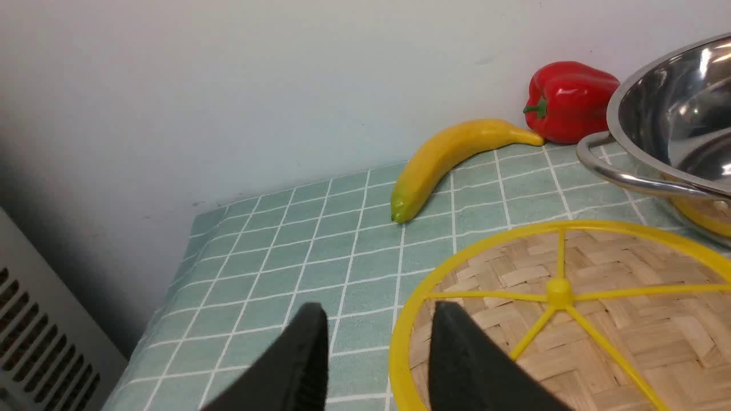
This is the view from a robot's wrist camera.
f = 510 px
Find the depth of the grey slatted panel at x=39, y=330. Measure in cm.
The grey slatted panel at x=39, y=330 sits about 58.4 centimeters away.
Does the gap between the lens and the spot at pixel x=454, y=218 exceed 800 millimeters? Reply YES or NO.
NO
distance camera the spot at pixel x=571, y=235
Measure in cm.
The spot at pixel x=571, y=235 sits about 36.7 centimeters away.
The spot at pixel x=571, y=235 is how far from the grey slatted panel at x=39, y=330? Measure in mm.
roughly 571 millimeters
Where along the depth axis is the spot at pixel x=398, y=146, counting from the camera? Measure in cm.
That's 57.2 centimeters.
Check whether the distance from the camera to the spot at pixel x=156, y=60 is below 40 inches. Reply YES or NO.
YES
